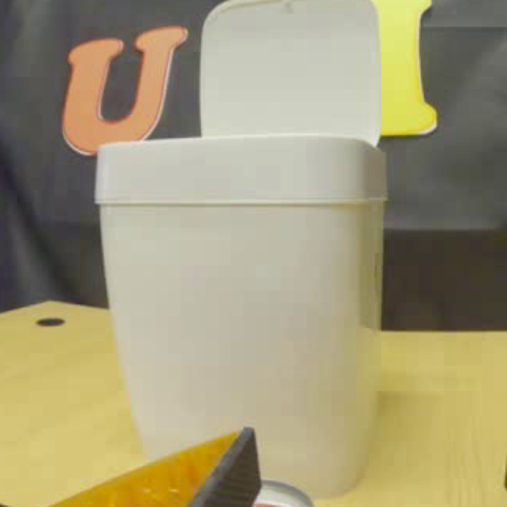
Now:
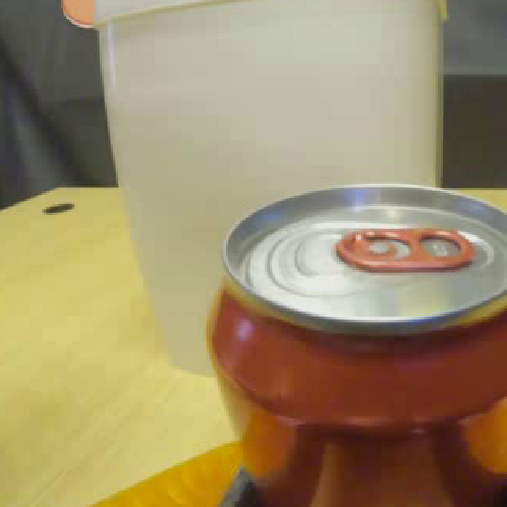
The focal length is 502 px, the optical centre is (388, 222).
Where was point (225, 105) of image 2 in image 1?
[195, 290]
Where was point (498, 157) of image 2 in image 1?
[449, 304]
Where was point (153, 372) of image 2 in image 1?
hidden
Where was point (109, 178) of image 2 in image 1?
[95, 297]
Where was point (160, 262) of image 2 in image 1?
[143, 400]
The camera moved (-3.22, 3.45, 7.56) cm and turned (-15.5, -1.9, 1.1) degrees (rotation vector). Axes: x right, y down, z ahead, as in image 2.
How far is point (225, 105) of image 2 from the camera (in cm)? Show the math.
Same point in image 1: (195, 290)
Lens distortion: too large to triangulate
Depth by eye ≈ 23.9 cm
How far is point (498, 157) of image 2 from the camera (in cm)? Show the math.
Same point in image 1: (449, 304)
Lens distortion: too large to triangulate
Depth by eye ≈ 72.3 cm
